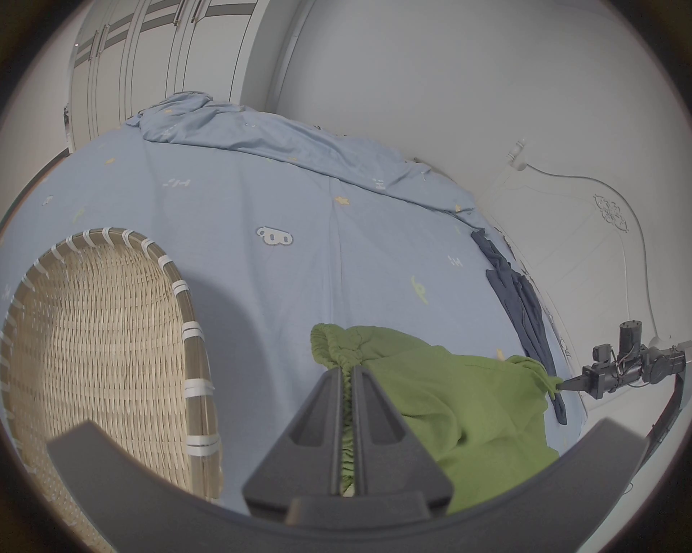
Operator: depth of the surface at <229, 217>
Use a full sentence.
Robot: The camera sees the surface at <229, 217> at a depth of 9.2 inches.
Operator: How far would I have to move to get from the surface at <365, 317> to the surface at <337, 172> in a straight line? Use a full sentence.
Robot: The surface at <337, 172> lies at a distance from the surface at <365, 317> of about 15.3 inches.
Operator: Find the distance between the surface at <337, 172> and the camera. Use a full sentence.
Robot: The camera is separated from the surface at <337, 172> by 17.5 inches.
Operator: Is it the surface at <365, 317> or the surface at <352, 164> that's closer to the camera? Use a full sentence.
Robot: Of the surface at <352, 164> and the surface at <365, 317>, the one nearer the lens is the surface at <365, 317>.
